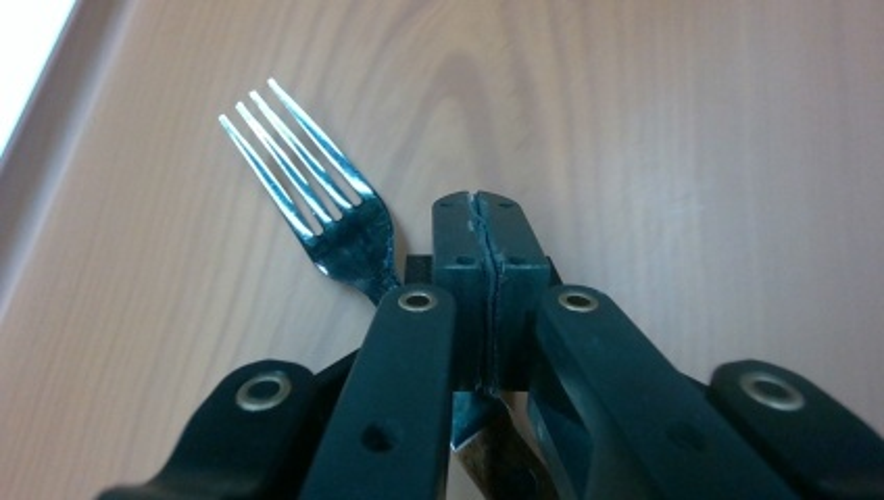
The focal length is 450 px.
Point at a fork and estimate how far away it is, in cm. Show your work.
Location: (349, 248)
Edge pixels: (285, 217), (356, 169)
Span in pixels = √((356 - 285)² + (217 - 169)²) = 86 px
Physical span ≈ 2.4 cm
Distance from the camera = focal length · physical span / span in pixels = 450 · 2.4 / 86 = 12.6 cm
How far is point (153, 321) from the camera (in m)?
0.125
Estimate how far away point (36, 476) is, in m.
0.118
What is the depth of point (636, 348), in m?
0.064
